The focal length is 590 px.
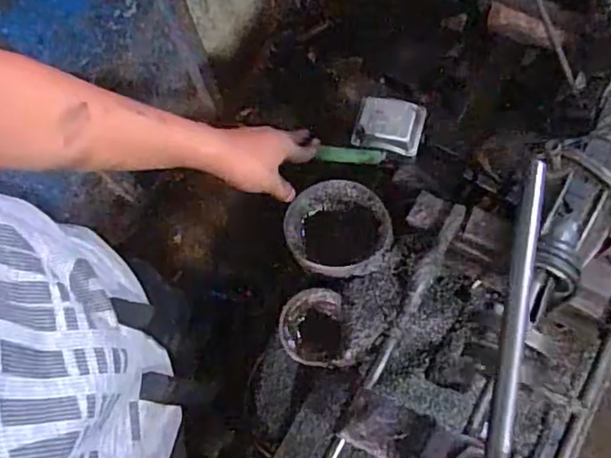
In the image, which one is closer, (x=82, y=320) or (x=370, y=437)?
(x=82, y=320)

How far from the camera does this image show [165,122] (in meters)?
0.518

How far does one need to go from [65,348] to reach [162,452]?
0.178 meters

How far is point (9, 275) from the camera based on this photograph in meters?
0.346

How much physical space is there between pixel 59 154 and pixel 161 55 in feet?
2.378

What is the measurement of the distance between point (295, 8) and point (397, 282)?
3.449 ft

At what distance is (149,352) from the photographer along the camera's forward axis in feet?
1.683

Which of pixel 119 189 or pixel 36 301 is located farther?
pixel 119 189

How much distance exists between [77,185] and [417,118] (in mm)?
717

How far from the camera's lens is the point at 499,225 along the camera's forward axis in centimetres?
64.4

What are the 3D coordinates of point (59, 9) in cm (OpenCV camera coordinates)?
(-35.9, -32.1, 88.6)

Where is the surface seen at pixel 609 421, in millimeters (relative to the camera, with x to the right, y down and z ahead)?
(618, 391, 1166)

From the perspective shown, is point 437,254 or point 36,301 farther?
point 437,254

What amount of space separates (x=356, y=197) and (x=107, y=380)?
1.308ft

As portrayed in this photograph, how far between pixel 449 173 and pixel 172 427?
43.0 cm

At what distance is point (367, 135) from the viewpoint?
75.3 centimetres

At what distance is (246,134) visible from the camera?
58.1 centimetres

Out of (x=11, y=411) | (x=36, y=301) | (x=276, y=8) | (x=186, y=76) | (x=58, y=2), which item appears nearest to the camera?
(x=11, y=411)

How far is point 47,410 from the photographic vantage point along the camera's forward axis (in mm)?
325

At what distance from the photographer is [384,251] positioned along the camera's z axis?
661 mm

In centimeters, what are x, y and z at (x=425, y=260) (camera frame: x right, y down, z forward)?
(13.0, 3.4, 63.1)

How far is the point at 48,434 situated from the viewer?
317mm

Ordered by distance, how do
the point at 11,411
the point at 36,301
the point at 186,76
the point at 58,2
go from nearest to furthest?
the point at 11,411 < the point at 36,301 < the point at 58,2 < the point at 186,76
